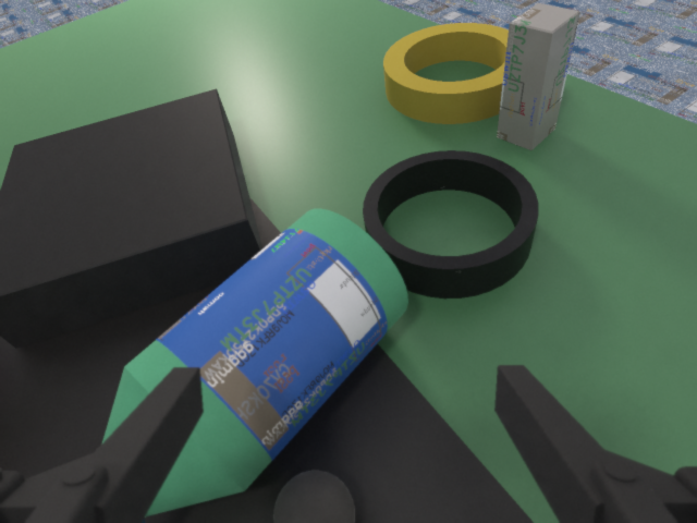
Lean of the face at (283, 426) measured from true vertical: 7°
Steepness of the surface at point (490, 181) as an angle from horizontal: 90°
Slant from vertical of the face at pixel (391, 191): 0°
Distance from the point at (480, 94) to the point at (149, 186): 223 millimetres
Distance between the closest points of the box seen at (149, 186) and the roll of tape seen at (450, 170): 59 millimetres
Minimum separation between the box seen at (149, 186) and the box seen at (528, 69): 171 millimetres
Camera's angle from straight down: 42°
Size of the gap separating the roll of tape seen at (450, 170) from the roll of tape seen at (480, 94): 63 millimetres
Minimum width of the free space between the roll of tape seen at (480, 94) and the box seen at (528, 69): 14 millimetres
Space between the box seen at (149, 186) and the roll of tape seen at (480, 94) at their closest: 122 millimetres
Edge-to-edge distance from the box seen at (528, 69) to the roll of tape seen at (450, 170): 46 millimetres
